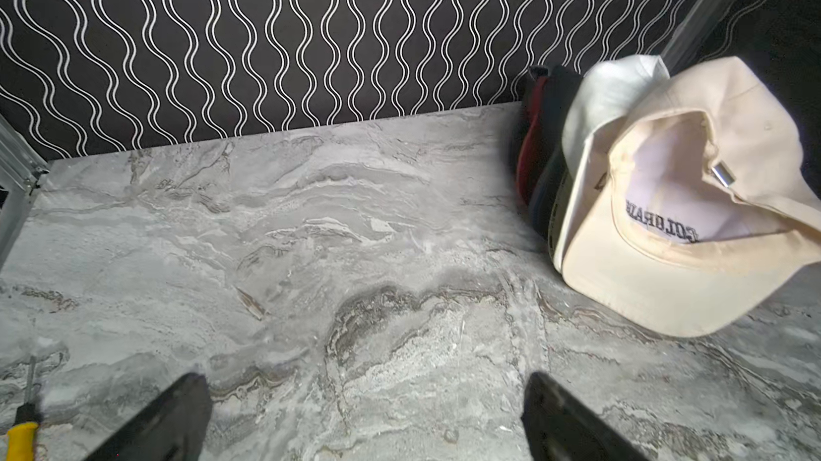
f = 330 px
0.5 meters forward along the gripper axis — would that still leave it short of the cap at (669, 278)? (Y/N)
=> N
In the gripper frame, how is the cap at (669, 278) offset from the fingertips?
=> 0.317 meters right, then 0.132 meters down, then 0.213 meters forward
